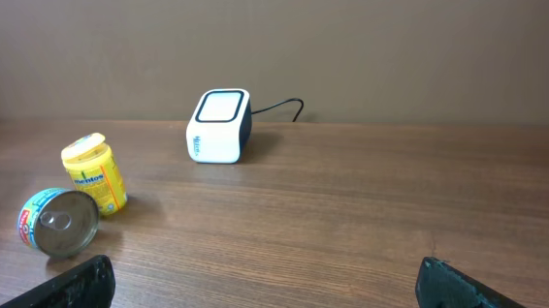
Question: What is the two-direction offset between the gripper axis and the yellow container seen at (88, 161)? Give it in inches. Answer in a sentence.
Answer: Shift 8.6in to the left and 3.7in down.

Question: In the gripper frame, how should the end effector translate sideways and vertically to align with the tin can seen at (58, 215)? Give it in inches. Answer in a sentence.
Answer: The gripper should go 8.9in to the left and 5.0in down.

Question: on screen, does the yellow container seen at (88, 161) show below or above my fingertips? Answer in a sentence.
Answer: In the picture, the yellow container seen at (88, 161) is above the fingertips.

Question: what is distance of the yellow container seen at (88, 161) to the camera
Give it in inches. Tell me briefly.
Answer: Somewhere near 15.0in.

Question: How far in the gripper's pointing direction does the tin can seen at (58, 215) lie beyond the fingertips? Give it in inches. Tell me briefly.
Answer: 8.1in.

